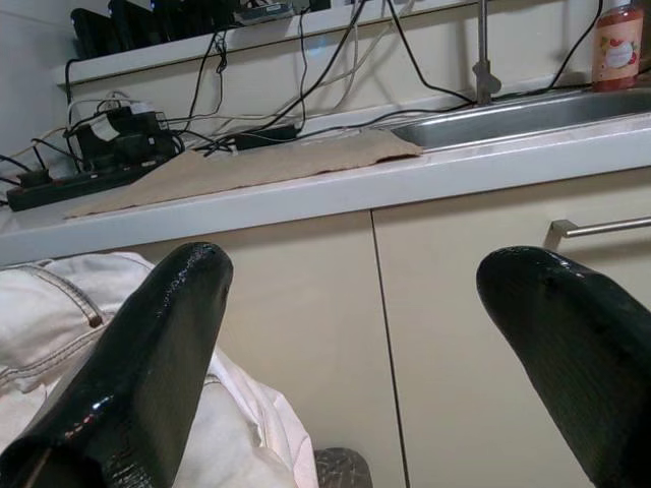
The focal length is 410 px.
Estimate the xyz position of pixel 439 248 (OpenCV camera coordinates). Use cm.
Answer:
(12.6, 0.8, 43.5)

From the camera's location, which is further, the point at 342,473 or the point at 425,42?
the point at 425,42

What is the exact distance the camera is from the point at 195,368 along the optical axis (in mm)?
80

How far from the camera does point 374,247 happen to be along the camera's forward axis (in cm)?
44.2

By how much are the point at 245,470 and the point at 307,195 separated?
0.873ft

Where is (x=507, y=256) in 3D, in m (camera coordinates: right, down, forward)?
(0.042, 0.003, 0.092)

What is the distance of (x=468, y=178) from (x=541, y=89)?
0.589 meters

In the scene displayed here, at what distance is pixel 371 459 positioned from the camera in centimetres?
55.0

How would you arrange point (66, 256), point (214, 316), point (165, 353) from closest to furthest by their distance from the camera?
point (165, 353) → point (214, 316) → point (66, 256)

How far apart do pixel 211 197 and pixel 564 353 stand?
400mm

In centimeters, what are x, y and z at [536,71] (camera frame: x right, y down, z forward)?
(44.3, -34.8, 83.8)

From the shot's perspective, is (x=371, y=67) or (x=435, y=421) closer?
(x=435, y=421)

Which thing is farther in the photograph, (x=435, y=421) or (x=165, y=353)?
(x=435, y=421)

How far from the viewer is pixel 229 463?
0.205 m

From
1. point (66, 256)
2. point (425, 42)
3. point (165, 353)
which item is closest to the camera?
point (165, 353)

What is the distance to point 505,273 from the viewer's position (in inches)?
3.58

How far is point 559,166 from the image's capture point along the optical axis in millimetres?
388

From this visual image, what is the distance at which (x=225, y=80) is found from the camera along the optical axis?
2.830 feet

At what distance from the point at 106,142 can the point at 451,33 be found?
2.301 ft

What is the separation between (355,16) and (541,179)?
571mm

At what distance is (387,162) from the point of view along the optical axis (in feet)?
1.445

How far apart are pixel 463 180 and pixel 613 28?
547 millimetres

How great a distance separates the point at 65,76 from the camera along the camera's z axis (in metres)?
0.864
